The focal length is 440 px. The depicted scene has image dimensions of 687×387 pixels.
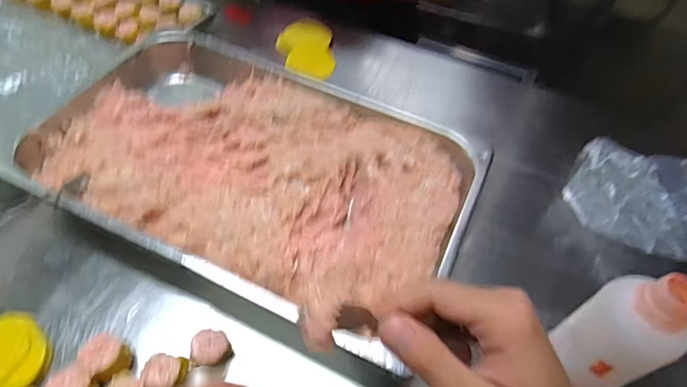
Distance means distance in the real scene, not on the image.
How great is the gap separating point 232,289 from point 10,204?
32.3cm

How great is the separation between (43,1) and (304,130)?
559 mm

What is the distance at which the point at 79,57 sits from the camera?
72.0 cm

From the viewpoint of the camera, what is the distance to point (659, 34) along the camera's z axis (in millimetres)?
1330

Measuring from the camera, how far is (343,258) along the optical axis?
0.475 meters

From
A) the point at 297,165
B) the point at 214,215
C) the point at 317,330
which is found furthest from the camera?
the point at 297,165

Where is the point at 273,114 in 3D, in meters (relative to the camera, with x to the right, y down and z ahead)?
(-0.095, -0.108, 0.609)

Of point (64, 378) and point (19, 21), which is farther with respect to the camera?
point (19, 21)

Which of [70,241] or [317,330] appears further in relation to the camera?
[70,241]

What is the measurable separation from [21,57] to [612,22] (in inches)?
48.85

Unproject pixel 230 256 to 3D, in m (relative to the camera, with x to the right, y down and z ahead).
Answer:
(-0.120, 0.067, 0.471)

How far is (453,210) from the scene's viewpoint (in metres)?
0.523

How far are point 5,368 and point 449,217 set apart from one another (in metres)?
0.474

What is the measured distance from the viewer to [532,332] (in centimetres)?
22.4

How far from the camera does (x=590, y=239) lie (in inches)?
24.54

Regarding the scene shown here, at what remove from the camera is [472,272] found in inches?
21.68

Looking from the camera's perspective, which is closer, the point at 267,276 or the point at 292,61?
the point at 267,276

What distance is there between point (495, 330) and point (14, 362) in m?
0.448

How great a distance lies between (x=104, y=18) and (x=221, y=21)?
0.624ft

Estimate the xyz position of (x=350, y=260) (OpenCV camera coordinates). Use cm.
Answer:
(0.7, 7.2, 47.4)

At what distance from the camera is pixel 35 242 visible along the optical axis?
527mm

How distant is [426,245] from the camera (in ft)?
1.624

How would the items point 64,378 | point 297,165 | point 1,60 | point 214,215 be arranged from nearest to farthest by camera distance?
point 64,378, point 214,215, point 297,165, point 1,60
